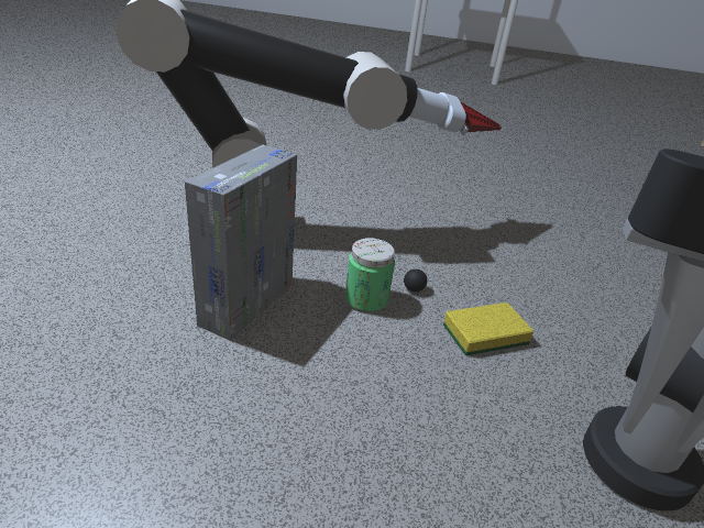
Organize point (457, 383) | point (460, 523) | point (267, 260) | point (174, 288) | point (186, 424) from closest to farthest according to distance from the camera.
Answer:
point (460, 523), point (186, 424), point (457, 383), point (267, 260), point (174, 288)

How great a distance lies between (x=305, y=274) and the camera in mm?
891

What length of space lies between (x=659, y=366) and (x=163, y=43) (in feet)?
2.412

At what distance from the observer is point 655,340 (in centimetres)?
25.5

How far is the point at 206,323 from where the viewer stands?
0.741 meters

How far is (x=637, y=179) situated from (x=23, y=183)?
151.9 centimetres

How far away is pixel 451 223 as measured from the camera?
110.1cm

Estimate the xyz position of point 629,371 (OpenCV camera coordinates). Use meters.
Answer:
(0.294, 0.113, 0.544)

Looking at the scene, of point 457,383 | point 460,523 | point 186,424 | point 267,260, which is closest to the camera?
point 460,523

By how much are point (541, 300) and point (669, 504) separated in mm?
386

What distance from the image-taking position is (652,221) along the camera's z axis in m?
0.224

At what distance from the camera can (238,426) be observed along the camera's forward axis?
61.4 cm

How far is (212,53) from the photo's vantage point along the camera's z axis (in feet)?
2.485

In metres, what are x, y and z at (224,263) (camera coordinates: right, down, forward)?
(-0.164, -0.001, 0.663)

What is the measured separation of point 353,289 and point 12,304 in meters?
0.503

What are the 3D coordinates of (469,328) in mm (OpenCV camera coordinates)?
(175, 96, 767)

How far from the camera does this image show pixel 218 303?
706mm

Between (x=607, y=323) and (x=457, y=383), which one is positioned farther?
(x=607, y=323)

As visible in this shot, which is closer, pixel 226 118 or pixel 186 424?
pixel 186 424

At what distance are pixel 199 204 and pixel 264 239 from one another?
12.0 cm

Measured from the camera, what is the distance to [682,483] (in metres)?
0.565

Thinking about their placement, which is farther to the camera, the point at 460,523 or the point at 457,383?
the point at 457,383

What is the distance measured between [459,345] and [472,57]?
2306 millimetres
